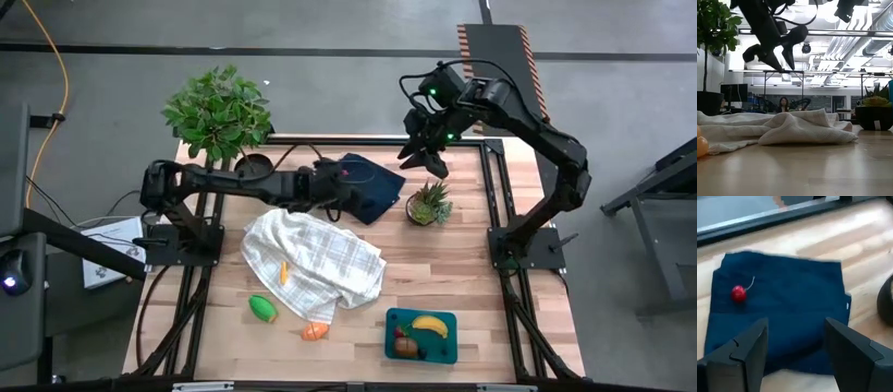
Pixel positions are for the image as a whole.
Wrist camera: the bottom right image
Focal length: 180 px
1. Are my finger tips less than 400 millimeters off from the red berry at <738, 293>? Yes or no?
yes
